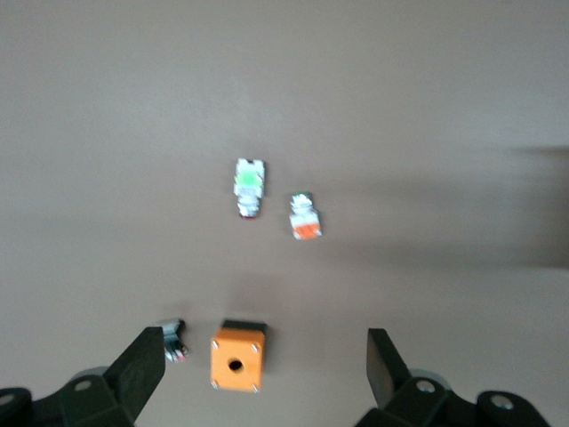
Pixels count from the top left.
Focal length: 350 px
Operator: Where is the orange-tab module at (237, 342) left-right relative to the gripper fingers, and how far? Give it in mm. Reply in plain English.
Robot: Lining my fingers up with the orange-tab module at (237, 342) takes a sideways move of 61 mm left.
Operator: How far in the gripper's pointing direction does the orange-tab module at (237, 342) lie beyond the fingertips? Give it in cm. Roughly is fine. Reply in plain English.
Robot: The orange-tab module at (237, 342) lies ahead of the gripper tips, along the gripper axis, by 32 cm.
